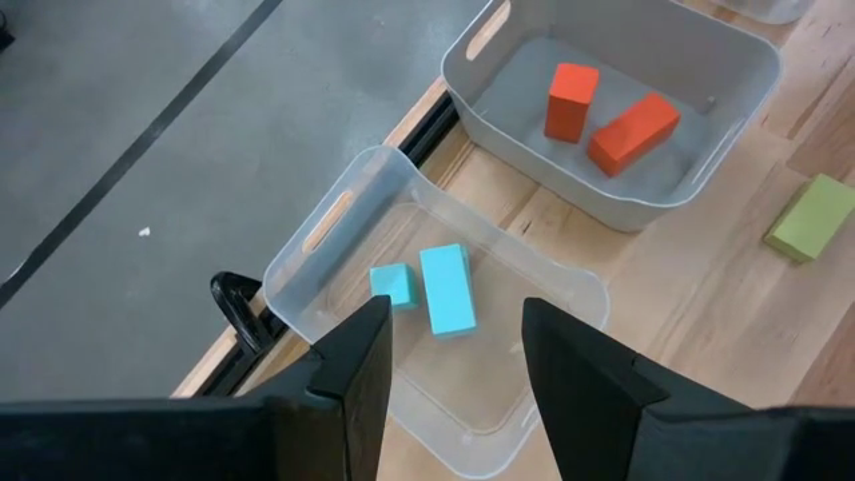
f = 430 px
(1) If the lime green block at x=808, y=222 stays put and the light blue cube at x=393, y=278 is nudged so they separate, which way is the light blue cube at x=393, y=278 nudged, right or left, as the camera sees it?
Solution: left
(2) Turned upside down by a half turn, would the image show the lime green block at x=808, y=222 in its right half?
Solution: no
